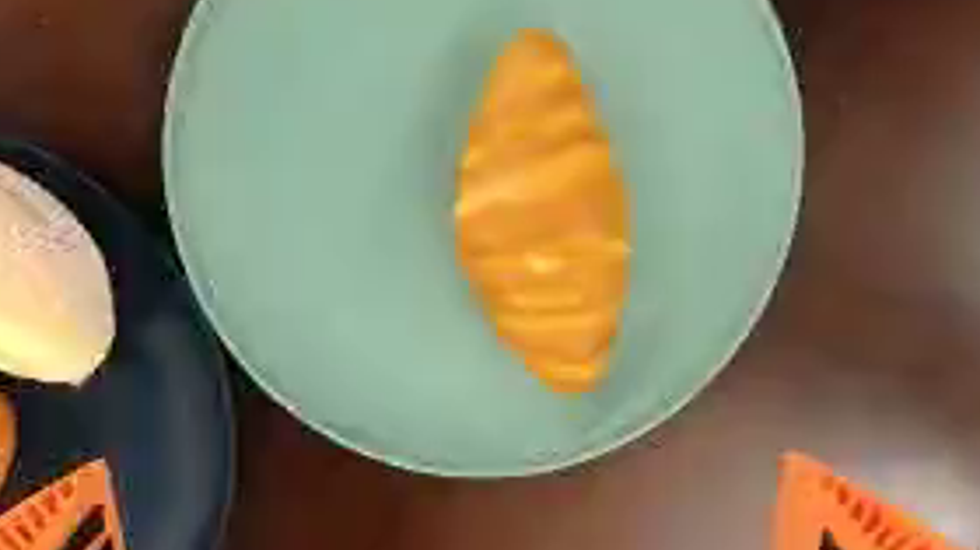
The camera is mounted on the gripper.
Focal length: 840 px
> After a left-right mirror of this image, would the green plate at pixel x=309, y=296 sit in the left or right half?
Right
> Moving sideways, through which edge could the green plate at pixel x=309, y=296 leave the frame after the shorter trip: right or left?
Left
